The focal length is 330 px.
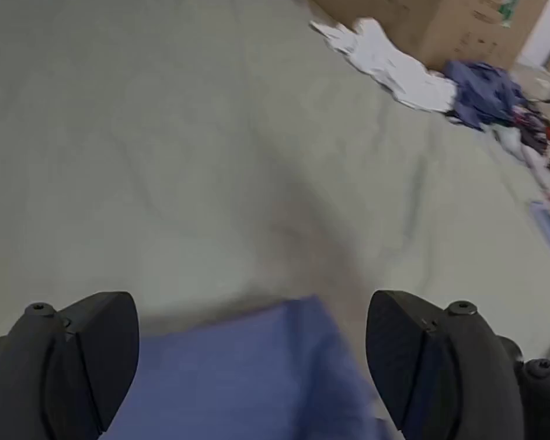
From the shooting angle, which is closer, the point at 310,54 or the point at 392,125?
the point at 392,125

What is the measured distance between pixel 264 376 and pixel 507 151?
69.8 centimetres

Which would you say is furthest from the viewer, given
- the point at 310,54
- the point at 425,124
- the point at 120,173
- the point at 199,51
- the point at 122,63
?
the point at 310,54

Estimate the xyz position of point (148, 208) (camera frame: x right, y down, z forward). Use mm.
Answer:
(-130, -9, 327)

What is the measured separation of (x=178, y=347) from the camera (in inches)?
9.45

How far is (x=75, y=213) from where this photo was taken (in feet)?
0.976

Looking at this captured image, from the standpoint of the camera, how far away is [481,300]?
0.368m

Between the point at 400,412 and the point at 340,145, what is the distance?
1.396ft

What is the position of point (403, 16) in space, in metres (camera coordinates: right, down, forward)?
(0.318, -0.463, 0.643)

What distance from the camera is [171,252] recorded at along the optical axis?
308 mm

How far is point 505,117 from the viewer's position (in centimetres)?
68.1

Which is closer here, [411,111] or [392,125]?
[392,125]

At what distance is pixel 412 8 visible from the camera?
613mm

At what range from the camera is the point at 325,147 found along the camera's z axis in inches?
18.05

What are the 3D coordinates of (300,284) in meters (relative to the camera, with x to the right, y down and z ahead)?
(0.025, 0.064, 0.326)

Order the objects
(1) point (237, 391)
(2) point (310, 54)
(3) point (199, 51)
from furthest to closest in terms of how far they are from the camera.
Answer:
(2) point (310, 54), (3) point (199, 51), (1) point (237, 391)

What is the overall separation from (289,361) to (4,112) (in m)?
0.453

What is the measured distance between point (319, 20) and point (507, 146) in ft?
1.931

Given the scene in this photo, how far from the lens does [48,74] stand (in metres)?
0.393

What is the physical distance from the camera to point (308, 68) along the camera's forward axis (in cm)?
59.2

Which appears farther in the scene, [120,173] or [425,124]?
[425,124]

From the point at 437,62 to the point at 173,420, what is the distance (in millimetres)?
845

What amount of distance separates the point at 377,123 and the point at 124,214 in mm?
427
